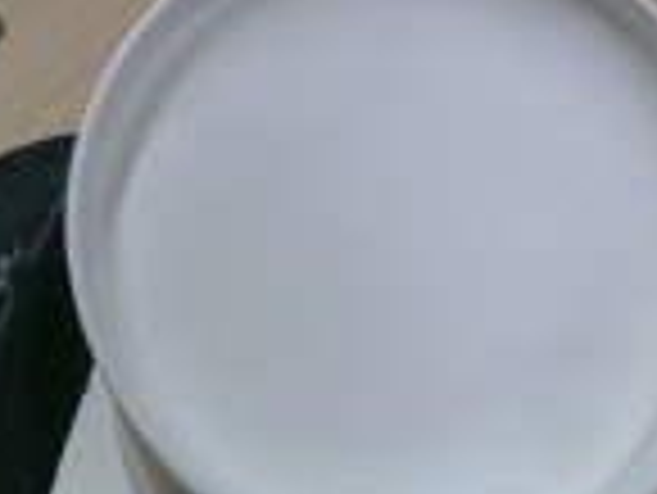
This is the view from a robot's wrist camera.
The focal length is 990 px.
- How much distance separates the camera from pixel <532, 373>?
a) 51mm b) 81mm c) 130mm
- b
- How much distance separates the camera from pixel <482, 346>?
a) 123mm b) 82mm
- b
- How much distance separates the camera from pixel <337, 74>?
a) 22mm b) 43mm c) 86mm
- c
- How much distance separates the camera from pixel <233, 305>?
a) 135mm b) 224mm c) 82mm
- c
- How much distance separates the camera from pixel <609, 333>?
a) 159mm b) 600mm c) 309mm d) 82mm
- d
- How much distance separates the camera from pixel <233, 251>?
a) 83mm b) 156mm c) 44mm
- a
